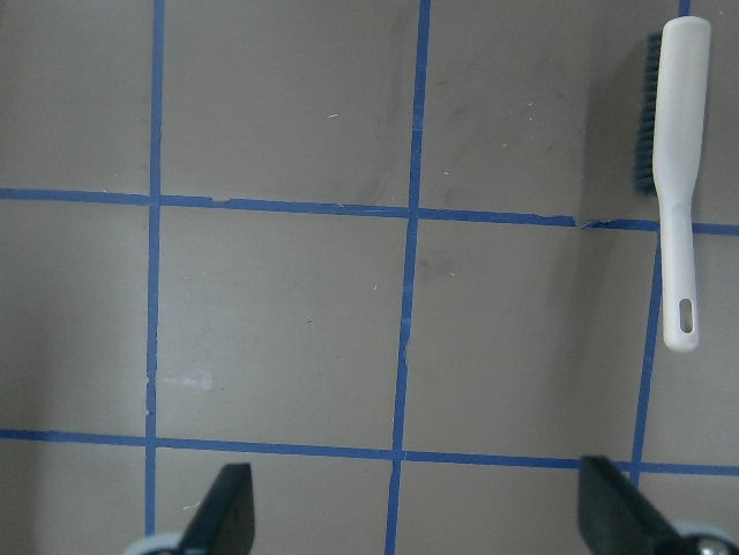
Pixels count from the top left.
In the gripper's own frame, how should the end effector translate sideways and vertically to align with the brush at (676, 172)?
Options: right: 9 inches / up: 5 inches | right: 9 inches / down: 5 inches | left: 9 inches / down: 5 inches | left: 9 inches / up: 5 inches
right: 9 inches / up: 5 inches
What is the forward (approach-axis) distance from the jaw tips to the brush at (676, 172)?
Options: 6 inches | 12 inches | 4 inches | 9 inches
12 inches
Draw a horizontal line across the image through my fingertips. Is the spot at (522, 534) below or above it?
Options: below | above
below
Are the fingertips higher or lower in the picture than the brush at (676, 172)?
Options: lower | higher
lower
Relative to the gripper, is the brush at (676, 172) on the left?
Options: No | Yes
No
